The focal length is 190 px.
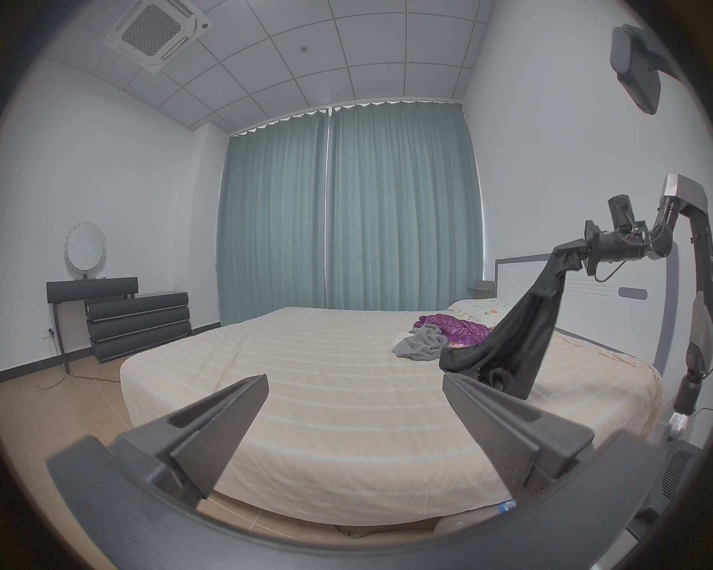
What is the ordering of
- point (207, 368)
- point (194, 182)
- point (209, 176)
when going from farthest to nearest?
point (209, 176), point (194, 182), point (207, 368)

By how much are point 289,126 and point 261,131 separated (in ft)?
1.495

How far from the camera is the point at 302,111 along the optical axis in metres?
1.956

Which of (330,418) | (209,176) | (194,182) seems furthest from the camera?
(209,176)

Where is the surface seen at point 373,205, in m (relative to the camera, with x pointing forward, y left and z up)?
(1.932, -0.187, 0.836)

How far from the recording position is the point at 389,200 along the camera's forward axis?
6.251 feet

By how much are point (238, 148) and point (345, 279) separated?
8.369ft

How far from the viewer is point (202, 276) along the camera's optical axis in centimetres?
208.4

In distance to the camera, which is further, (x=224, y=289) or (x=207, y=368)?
(x=224, y=289)

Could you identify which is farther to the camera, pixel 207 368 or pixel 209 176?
pixel 209 176

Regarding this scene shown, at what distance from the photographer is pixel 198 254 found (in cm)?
200.6

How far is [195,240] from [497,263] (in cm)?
332.0

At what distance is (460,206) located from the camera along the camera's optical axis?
180.2 centimetres

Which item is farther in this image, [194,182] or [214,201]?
[214,201]

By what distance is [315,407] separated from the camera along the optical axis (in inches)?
16.65

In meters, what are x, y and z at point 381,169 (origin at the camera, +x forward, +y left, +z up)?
(1.896, -0.279, 1.259)

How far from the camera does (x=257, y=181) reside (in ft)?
7.040

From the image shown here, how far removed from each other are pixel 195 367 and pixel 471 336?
43.05 inches

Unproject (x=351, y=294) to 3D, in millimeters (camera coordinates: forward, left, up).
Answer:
(2025, 52, -106)

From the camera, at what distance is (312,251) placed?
81.04 inches

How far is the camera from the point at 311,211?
2.037 meters

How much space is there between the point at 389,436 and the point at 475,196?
226.0 cm

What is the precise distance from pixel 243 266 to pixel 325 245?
1.132m
